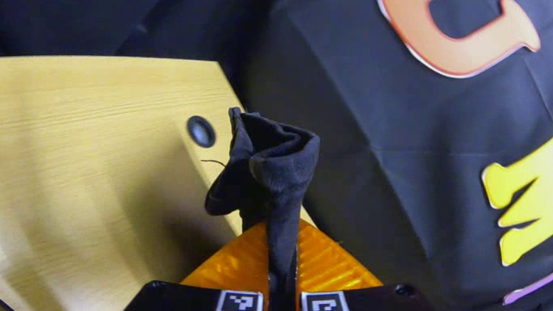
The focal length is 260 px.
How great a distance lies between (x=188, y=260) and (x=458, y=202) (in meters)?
0.430

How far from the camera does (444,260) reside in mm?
408

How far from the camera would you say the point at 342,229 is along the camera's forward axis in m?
0.476

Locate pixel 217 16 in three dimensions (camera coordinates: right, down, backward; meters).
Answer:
(-0.127, -0.318, -0.449)

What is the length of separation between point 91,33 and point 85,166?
496 mm

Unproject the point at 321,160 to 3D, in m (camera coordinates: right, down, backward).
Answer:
(0.079, 0.011, -0.447)

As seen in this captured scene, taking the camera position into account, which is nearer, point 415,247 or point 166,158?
point 166,158

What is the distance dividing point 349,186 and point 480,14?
0.416 meters

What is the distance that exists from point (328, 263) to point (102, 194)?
22.3 cm

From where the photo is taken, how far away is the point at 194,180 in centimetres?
32.5

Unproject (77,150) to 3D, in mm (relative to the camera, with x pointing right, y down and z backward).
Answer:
(-201, 4, -206)

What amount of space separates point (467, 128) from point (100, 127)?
51.3 centimetres

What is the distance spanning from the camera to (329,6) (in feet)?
1.172

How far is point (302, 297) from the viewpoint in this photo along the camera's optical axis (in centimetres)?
7.1

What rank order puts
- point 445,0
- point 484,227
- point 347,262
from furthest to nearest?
point 484,227
point 445,0
point 347,262

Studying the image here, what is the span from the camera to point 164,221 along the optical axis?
0.258 metres

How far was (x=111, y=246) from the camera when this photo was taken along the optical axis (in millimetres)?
193

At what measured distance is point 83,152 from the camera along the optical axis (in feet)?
0.694

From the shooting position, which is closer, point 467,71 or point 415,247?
point 467,71

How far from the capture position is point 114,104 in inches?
10.47

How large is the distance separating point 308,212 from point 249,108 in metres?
0.256

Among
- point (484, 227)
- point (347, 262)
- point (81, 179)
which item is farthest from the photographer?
point (484, 227)
